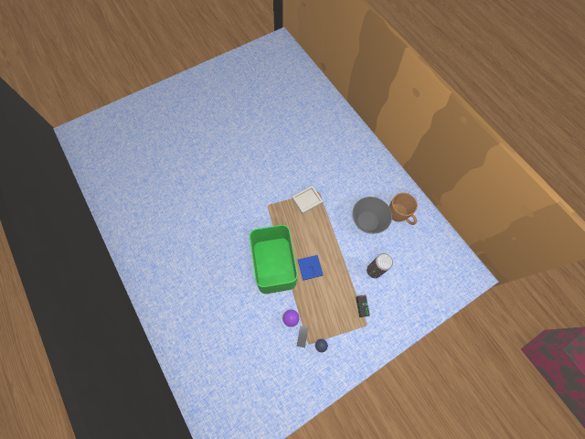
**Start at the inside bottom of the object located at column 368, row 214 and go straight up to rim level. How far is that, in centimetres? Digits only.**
6.2

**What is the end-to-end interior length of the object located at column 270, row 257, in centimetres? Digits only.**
17.9

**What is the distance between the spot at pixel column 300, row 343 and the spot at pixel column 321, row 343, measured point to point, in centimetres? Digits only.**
7.1

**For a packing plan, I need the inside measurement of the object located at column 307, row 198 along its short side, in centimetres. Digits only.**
6.1

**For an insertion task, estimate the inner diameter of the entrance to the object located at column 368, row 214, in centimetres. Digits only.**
13.2

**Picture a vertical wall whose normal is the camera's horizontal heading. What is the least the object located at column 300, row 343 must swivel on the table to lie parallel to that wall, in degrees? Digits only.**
79

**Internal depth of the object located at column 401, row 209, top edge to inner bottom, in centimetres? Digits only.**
7.4

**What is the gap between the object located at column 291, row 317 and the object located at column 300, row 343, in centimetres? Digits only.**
1.5

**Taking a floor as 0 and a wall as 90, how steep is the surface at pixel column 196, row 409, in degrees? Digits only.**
0

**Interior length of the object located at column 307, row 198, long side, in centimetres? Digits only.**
7.4

